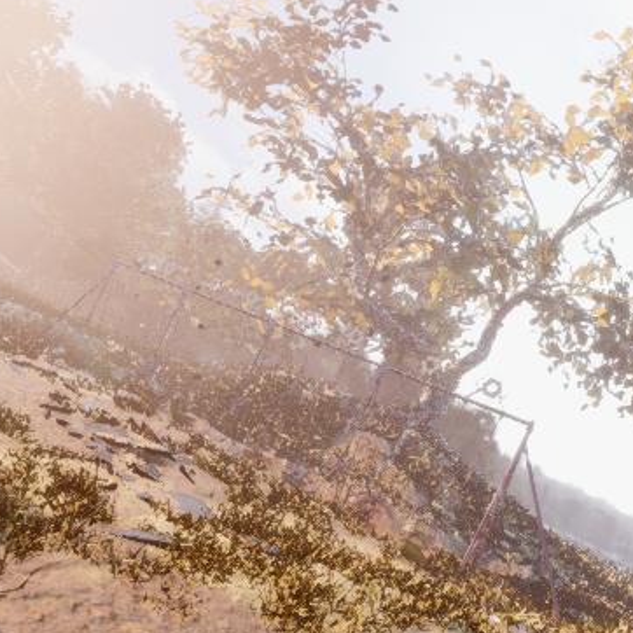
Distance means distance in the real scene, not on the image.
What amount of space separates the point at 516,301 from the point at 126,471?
31.3 meters

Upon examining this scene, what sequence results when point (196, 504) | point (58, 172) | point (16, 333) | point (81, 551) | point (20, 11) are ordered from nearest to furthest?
point (81, 551) → point (196, 504) → point (16, 333) → point (58, 172) → point (20, 11)

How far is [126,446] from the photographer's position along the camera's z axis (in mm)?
14833

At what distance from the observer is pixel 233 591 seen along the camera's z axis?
7.90 m

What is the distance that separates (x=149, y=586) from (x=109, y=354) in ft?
107

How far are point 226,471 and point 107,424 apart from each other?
4.14 meters

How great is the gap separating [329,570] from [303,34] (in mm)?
28070

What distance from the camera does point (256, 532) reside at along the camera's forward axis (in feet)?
41.2

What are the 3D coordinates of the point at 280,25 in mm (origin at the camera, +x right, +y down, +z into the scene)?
(-2063, -15389, 31372)

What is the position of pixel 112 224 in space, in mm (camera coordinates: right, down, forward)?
(-24274, -10568, 65810)

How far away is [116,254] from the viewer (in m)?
55.1

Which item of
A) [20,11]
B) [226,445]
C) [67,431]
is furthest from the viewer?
[20,11]

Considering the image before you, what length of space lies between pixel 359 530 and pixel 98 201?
59.6 metres

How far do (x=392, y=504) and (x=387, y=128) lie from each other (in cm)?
2036

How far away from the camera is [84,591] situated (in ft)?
20.9

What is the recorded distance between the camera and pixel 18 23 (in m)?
71.8

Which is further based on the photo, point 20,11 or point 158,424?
point 20,11

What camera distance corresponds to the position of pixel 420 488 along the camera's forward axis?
2837cm

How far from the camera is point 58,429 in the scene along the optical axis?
46.4ft

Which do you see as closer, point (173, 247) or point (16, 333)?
point (16, 333)

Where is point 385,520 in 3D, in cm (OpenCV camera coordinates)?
(307, 935, 2498)

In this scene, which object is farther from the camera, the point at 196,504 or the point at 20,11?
the point at 20,11

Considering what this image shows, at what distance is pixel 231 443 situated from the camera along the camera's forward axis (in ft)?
88.7
